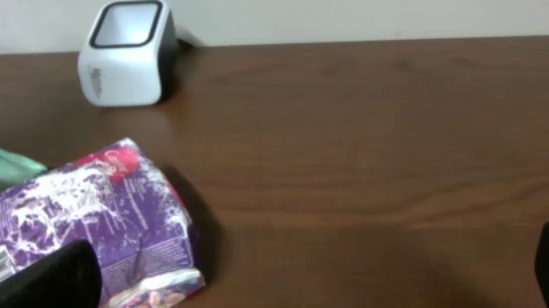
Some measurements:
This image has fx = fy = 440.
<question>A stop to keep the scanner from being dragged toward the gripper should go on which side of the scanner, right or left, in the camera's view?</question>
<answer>Right</answer>
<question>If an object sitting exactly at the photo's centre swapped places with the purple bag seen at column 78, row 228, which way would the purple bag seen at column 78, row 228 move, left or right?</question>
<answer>Right</answer>
